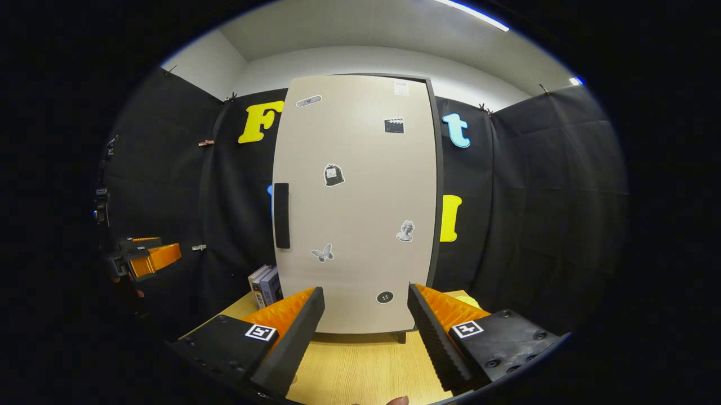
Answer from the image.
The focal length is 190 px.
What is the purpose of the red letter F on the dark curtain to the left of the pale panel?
The letter F is yellow, not red, and its purpose is not evident.
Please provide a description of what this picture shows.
A wide-angle view shows a pale panel decorated with several stickers standing on a wooden surface, with black and orange gripper fingers in the foreground and dark curtains bearing colourful letters behind.
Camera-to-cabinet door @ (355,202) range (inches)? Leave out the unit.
6.2
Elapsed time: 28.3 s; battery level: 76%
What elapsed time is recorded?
28.3 s
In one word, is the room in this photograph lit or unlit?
Lit
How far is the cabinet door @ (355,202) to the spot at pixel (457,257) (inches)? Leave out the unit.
16.1
